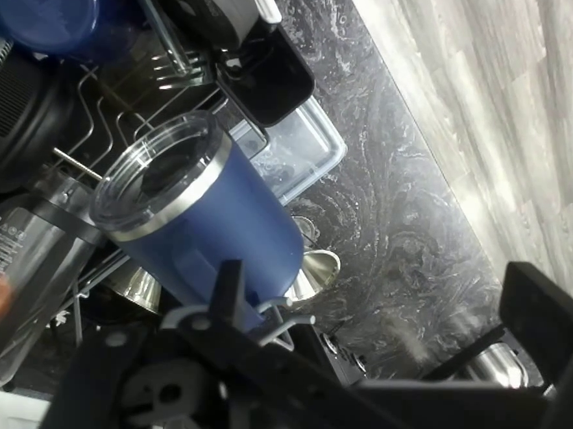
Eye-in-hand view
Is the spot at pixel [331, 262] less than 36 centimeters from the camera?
no
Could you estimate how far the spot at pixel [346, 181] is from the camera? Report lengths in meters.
0.726 meters
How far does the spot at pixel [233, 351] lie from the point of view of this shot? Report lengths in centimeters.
10.2 centimeters
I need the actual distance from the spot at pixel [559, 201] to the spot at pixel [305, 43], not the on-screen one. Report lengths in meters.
3.224 meters
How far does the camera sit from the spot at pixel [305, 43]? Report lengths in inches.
21.4 inches
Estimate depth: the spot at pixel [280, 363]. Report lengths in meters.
0.093 meters
